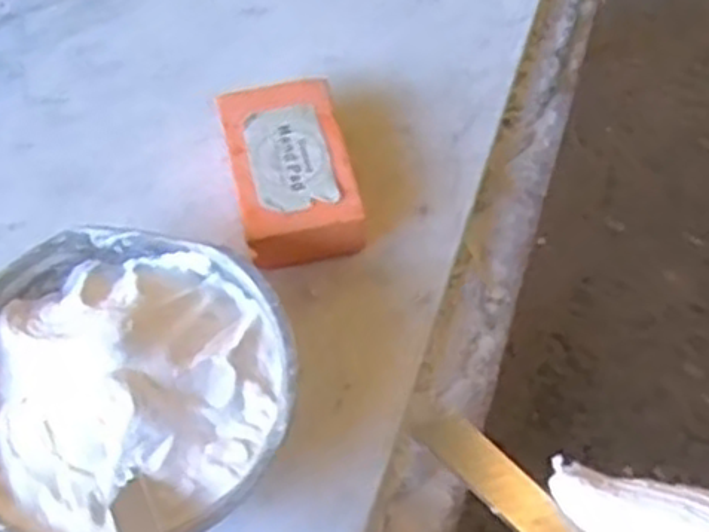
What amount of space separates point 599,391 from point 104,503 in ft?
3.285

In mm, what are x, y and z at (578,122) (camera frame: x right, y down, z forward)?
(325, -208, 1405)

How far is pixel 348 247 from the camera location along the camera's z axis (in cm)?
46.0

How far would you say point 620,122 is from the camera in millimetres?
1437

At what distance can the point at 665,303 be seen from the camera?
4.468ft

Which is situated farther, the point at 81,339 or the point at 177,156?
the point at 177,156

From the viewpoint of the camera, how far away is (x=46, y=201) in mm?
492

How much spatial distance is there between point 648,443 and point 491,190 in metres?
0.808

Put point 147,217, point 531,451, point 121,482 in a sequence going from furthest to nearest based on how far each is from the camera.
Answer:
1. point 531,451
2. point 147,217
3. point 121,482

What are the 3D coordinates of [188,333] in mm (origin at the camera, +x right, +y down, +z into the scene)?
(-70, 28, 400)

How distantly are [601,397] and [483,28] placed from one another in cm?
81.6

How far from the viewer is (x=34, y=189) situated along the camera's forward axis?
0.497 meters

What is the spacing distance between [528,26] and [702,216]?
991 mm

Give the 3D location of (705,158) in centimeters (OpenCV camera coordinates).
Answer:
(53.3, -16.4, 148.2)

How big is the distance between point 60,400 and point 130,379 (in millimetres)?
31

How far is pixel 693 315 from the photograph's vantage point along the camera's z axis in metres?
1.364

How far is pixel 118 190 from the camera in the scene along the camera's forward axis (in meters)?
0.493

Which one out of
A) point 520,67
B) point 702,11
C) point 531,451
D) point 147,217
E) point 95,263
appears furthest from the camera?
point 702,11

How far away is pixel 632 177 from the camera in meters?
1.437

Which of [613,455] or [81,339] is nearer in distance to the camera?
[81,339]

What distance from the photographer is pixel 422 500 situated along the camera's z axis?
424mm

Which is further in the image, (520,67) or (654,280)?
(654,280)

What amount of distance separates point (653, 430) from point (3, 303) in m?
0.988
